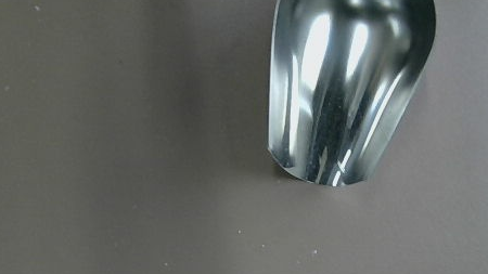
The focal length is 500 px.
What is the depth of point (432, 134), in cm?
34.3
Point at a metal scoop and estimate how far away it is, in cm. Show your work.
Pixel: (355, 16)
Endpoints: (273, 52), (419, 73)
Size in the image = √((419 - 273)² + (73 - 52)²) = 148 px
Actual size ≈ 9.4 cm
Depth = focal length × actual size / size in the image = 500 × 9.4 / 148 = 31.8 cm
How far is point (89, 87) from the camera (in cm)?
33.9
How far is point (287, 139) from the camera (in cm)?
32.4
